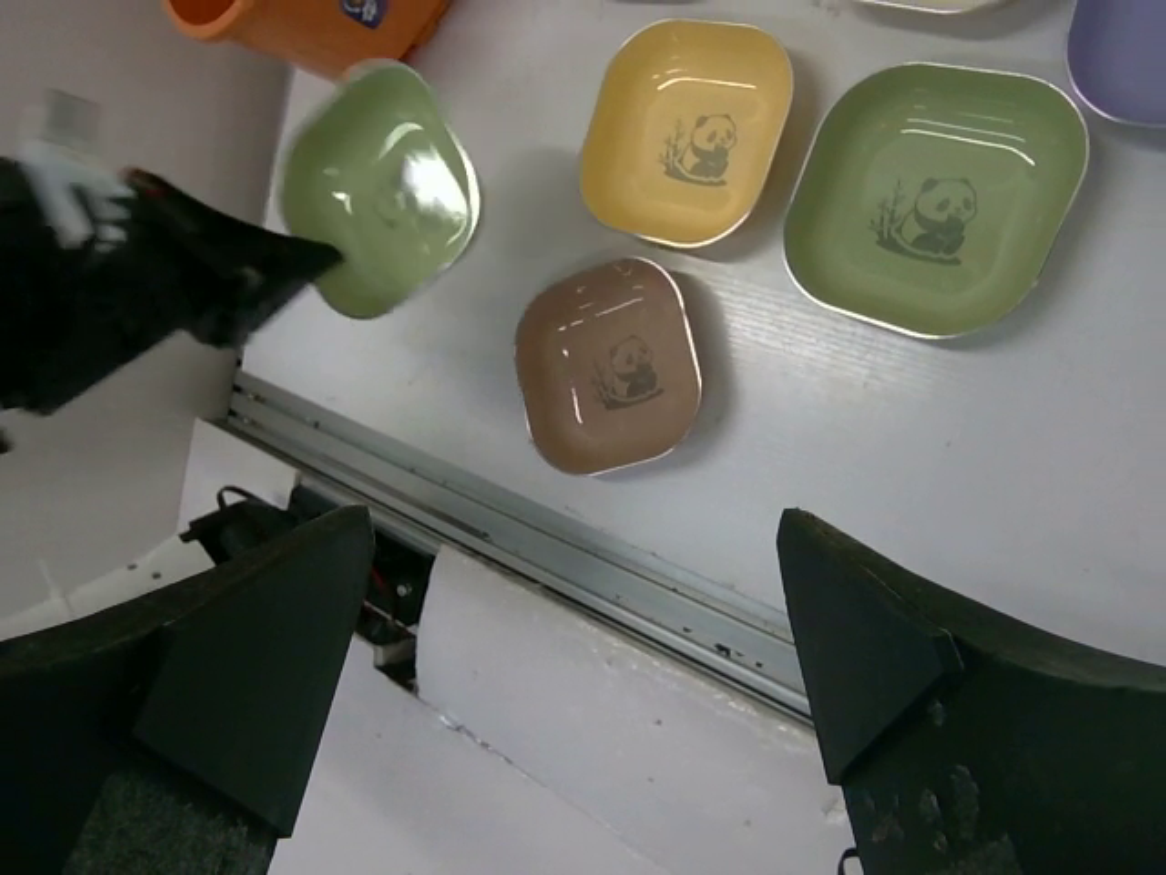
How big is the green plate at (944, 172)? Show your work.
Real span ≈ 14.2 cm
Endpoints: (888, 326), (979, 72)
Span in the image = √((979 - 888)² + (326 - 72)²) = 270 px
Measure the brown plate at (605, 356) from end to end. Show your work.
Real span ≈ 14.2 cm
Endpoints: (583, 272), (629, 464)
Span in the image = √((629 - 583)² + (464 - 272)²) = 197 px
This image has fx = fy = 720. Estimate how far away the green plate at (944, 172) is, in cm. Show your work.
Distance from the camera = focal length × real span / span in the image = 720 × 14.2 / 270 = 37.9 cm
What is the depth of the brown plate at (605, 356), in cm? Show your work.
Distance from the camera = focal length × real span / span in the image = 720 × 14.2 / 197 = 51.9 cm
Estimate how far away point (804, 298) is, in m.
0.461
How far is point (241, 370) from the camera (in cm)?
80.3
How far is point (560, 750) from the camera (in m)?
0.558
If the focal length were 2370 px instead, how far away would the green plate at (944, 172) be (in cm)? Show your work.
Distance from the camera = focal length × real span / span in the image = 2370 × 14.2 / 270 = 124.6 cm
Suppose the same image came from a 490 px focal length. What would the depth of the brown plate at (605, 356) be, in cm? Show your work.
Distance from the camera = focal length × real span / span in the image = 490 × 14.2 / 197 = 35.3 cm
